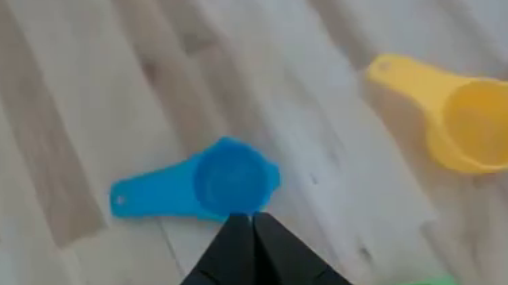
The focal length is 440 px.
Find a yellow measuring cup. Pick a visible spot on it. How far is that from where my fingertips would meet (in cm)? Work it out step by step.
Where the fingertips would meet: pixel (244, 231), depth ≈ 10.9 cm
Yellow measuring cup: pixel (484, 137), depth ≈ 36.1 cm
Ahead = object depth - fingertip depth = 36.1 - 10.9 = 25.2 cm
Right of the fingertips ≈ 22.3 cm
Down from the fingertips ≈ -3.4 cm
Straight-line distance = √(ahead² + right² + down²) = √(25.2² + 22.3² + (-3.4)²) = 33.8 cm
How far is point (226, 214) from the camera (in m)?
0.358
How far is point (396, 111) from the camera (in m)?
0.397
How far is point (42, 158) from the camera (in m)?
0.398
